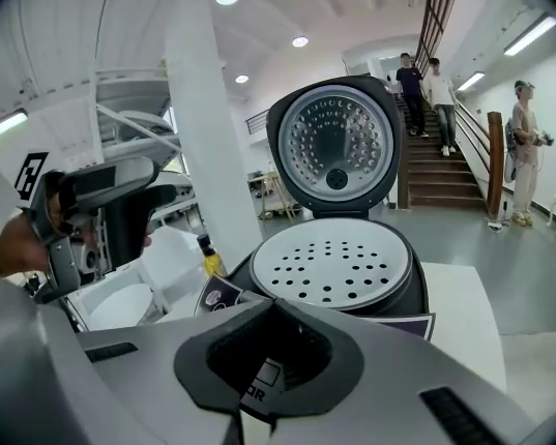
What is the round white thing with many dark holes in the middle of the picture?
It looks like a steamer tray.

What is the depth value of the lid at [333, 148]? (Unit: inches) Number only.
11.8

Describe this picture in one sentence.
A gripper camera looks at an open rice cooker on a white table in a large bright room, with people and a staircase in the background.

Under 36 inches from the camera, the point at [379, 204]?
No.

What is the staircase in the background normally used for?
It is used for walking up and down between floors.

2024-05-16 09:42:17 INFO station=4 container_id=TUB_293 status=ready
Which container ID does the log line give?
TUB_293

